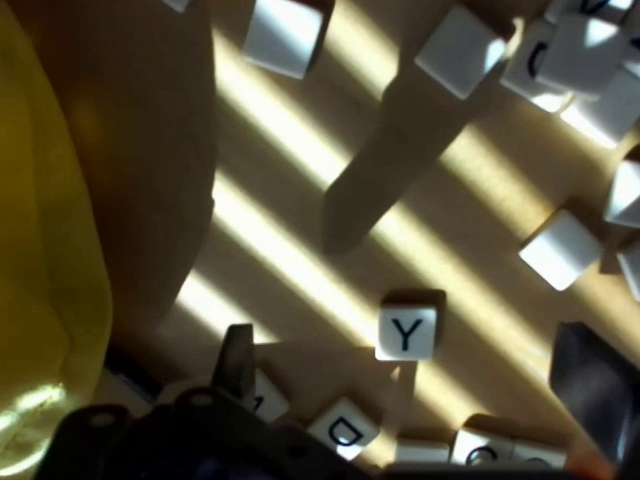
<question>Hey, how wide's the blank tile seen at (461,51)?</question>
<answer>Roughly 19 millimetres.</answer>
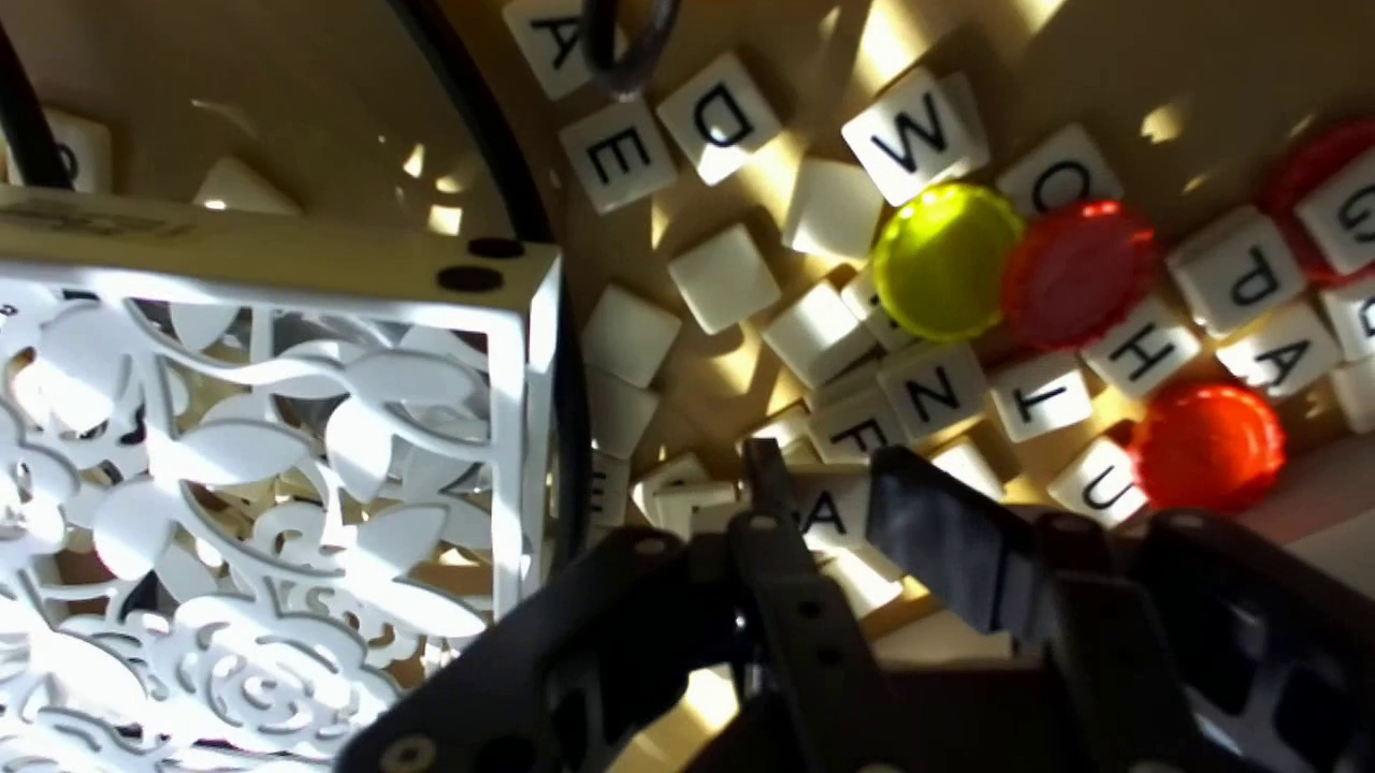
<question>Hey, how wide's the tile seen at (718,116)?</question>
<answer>Roughly 19 millimetres.</answer>
